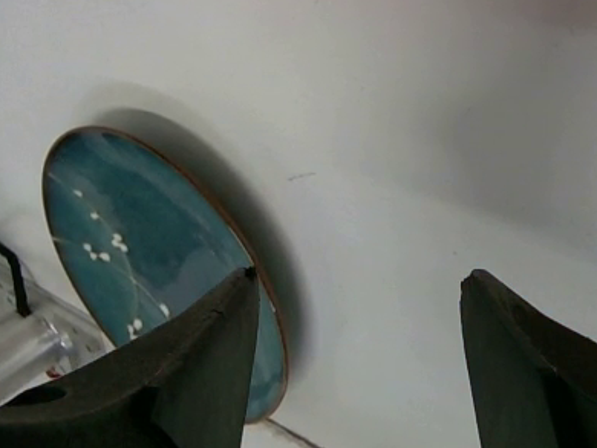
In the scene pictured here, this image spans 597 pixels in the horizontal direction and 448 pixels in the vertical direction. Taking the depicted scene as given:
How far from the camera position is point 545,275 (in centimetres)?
23.8

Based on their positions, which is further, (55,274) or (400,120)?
(55,274)

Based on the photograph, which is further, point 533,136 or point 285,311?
point 285,311

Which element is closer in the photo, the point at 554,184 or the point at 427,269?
the point at 554,184

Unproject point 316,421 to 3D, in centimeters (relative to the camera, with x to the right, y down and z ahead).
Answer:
(1.3, 13.0, 40.7)

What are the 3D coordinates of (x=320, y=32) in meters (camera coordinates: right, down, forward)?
(0.010, -0.082, 0.254)

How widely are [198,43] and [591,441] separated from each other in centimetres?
28.0

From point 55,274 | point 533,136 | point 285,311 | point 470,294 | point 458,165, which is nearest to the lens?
point 470,294

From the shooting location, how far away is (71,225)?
44.0 cm

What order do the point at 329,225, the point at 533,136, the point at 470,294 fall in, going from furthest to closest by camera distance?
the point at 329,225, the point at 533,136, the point at 470,294

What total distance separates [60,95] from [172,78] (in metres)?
0.119

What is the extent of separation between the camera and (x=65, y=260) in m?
0.459

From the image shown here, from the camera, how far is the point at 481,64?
21.4 cm

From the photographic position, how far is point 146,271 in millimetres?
432

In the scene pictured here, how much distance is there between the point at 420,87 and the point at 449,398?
0.168 metres

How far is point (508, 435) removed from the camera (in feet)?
0.327

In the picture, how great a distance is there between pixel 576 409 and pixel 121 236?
1.287 feet

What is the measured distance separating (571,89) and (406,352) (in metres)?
0.170

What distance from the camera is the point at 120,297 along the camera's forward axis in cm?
46.0

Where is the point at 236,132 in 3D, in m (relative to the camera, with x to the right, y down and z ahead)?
(-0.032, -0.048, 0.319)

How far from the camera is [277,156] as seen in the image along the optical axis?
308 mm

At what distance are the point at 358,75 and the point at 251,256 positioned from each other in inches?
4.50

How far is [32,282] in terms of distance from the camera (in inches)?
23.93
